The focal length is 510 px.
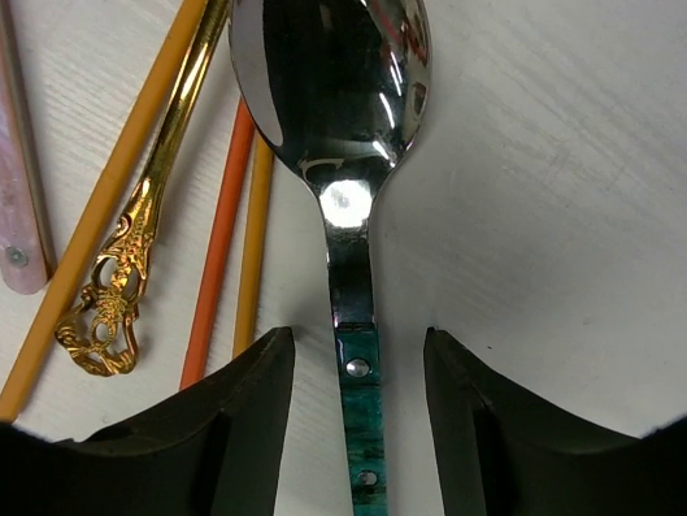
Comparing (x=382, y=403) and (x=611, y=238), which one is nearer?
(x=611, y=238)

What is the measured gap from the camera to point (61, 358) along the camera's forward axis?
16.2cm

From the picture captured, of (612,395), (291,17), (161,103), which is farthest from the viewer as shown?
(612,395)

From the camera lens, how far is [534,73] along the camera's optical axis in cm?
11.6

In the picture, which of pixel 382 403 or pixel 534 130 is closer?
pixel 534 130

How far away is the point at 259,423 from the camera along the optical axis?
10.3 centimetres

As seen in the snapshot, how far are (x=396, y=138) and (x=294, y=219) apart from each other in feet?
0.118

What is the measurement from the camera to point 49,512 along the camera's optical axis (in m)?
0.042

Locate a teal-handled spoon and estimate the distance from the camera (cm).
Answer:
(337, 76), 10.9 cm

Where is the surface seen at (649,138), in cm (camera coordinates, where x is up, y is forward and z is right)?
(2.9, 12.0, 7.4)

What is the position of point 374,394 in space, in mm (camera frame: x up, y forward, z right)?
(-39, 147, 9)

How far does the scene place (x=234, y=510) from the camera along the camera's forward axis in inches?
3.36

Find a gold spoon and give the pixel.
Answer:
(142, 219)

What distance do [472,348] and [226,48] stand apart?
0.104 meters

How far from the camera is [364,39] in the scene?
10.5 cm

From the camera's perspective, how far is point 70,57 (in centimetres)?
12.2

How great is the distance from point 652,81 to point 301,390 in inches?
4.97

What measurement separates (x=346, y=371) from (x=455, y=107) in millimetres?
76

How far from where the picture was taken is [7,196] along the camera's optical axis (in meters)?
0.134
